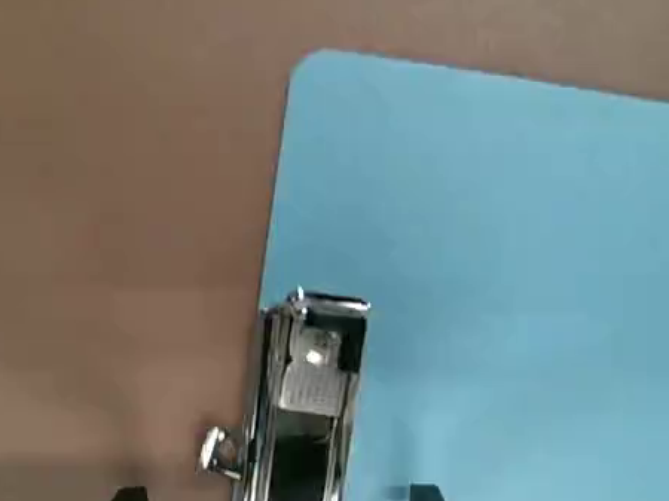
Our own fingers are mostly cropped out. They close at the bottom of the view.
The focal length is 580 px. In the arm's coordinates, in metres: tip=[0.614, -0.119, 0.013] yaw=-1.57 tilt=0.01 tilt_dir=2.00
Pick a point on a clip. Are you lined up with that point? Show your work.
Clip: at (301, 460)
Where the gripper would land: (284, 497)
Gap right in the image ~ 0.005 m
Gap up in the image ~ 0.010 m
Image right, in the arm's axes = (cos(yaw), sin(yaw)) = (cos(-1.57), sin(-1.57)) = (0.001, -1.000)
Image up, in the arm's axes = (-sin(yaw), cos(yaw)) = (1.000, 0.001)
Move = gap right * image right + gap up * image up = 0.005 * (0.001, -1.000) + 0.010 * (1.000, 0.001) = (0.010, -0.005) m
New position = tip + move = (0.614, -0.119) + (0.010, -0.005) = (0.624, -0.124) m
Length of the move = sqrt(0.010**2 + (-0.005)**2) = 0.011 m
Lined up (within 0.02 m)? 0.011 < 0.02, so yes
